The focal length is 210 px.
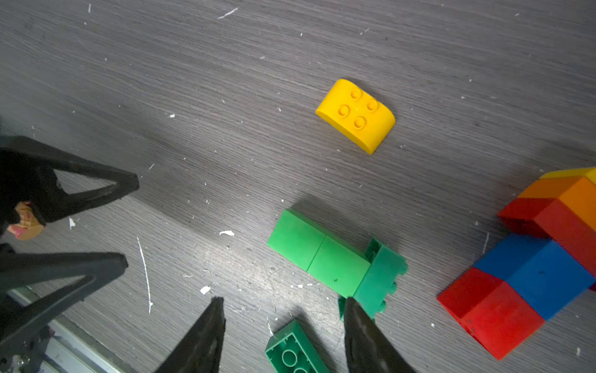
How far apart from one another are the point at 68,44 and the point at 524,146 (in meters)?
0.49

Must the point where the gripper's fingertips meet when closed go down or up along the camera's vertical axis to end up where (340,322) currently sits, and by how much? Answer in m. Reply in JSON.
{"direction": "down", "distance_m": 0.061}

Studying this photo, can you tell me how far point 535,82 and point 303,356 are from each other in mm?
276

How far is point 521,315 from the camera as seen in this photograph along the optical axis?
13.1 centimetres

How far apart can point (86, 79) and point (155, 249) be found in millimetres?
212

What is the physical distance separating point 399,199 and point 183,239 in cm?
21.5

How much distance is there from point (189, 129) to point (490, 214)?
0.932ft

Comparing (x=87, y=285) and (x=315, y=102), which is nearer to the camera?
(x=87, y=285)

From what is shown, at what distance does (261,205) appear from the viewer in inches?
8.04

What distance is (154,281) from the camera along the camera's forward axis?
0.743 feet

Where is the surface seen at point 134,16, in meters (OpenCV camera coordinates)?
(-0.178, -0.185, 0.242)

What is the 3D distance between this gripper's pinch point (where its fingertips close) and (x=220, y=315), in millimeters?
30

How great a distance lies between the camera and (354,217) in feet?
0.61

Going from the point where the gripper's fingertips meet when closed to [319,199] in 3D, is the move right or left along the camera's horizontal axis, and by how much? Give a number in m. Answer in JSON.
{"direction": "right", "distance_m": 0.028}

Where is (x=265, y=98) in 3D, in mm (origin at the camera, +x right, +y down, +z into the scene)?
(-23, -83, 207)

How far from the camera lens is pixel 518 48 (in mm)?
165

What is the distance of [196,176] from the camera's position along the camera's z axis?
22.0 cm

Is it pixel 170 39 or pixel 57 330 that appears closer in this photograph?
pixel 170 39

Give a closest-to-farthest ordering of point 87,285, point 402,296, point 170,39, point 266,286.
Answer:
point 87,285 → point 402,296 → point 266,286 → point 170,39

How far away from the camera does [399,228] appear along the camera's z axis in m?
0.18

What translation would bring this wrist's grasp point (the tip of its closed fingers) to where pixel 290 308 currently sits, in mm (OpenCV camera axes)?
(1, 55, 101)

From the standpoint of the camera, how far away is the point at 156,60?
23.4 centimetres

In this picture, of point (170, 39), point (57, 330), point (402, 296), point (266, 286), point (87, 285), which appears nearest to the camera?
point (87, 285)

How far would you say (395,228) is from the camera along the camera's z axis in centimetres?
17.9

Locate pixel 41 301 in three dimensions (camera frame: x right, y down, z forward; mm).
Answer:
(-143, 61, 121)

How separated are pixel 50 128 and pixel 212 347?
351 millimetres

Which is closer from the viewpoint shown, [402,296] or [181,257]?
[402,296]
